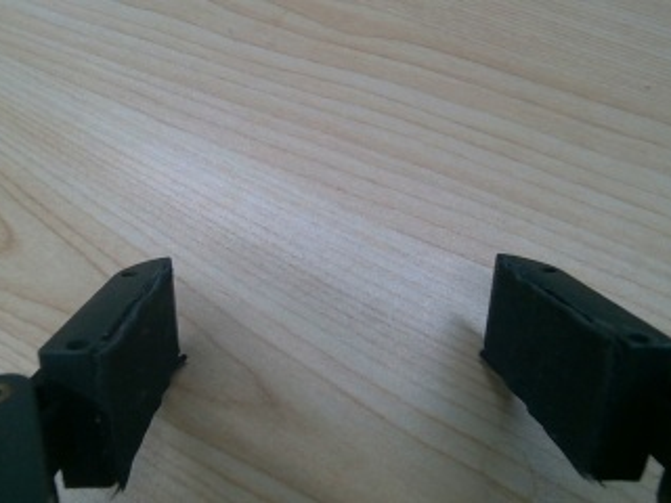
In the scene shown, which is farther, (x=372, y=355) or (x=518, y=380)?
(x=372, y=355)

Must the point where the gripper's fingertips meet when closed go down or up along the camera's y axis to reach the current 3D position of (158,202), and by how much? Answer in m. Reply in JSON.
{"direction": "up", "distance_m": 0.020}

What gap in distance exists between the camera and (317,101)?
0.480ft

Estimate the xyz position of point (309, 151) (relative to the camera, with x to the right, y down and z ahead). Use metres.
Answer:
(-0.008, -0.030, 0.136)

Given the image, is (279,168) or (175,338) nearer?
(175,338)

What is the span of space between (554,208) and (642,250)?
0.078ft

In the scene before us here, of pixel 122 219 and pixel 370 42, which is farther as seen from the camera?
pixel 370 42

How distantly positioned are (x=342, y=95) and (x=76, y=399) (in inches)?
4.74

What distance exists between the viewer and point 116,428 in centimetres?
6.1

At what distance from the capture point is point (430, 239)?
0.12m

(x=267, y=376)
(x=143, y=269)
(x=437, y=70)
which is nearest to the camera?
(x=143, y=269)

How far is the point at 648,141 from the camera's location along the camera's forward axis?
5.82 inches

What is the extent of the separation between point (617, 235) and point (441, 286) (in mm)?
52

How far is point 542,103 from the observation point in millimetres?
153

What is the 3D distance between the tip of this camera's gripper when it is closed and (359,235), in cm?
1.6

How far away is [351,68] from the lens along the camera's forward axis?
0.16 m

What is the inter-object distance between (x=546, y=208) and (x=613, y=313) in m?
0.07

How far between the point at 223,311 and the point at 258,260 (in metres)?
0.02

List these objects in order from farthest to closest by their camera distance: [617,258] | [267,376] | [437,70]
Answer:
[437,70]
[617,258]
[267,376]

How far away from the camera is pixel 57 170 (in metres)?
0.12

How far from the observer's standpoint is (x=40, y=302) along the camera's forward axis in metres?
0.10

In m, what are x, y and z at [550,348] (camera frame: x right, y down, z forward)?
(0.033, 0.015, 0.075)

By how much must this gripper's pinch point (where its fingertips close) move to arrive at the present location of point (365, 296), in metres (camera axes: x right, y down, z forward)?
(0.009, 0.005, 0.001)

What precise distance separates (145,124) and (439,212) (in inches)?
3.62

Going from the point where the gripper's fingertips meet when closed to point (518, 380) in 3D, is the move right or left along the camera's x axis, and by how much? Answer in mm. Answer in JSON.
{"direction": "right", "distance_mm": 33}

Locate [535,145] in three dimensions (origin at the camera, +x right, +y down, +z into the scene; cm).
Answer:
(6.0, -3.2, 14.4)

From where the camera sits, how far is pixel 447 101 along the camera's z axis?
0.495 feet
